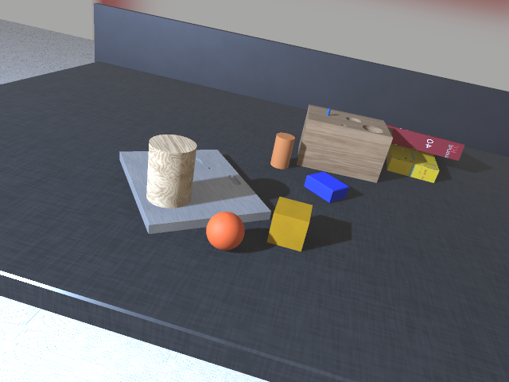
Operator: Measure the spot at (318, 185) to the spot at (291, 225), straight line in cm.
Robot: approximately 14.9 centimeters
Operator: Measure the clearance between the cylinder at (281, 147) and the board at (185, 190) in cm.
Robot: approximately 7.9 centimeters
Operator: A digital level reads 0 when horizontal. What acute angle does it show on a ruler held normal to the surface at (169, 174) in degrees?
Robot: approximately 0 degrees
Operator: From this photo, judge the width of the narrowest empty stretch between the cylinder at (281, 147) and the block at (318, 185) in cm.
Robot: approximately 5.7 centimeters
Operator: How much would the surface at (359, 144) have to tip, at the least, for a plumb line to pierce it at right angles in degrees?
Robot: approximately 90 degrees
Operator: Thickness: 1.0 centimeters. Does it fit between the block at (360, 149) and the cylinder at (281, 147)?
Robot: yes
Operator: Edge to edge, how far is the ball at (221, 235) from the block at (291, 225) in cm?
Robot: approximately 3.2 centimeters
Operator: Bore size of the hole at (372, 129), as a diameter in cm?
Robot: approximately 3.4 centimeters
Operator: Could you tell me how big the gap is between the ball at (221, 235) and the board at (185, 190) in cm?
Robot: approximately 1.8 centimeters
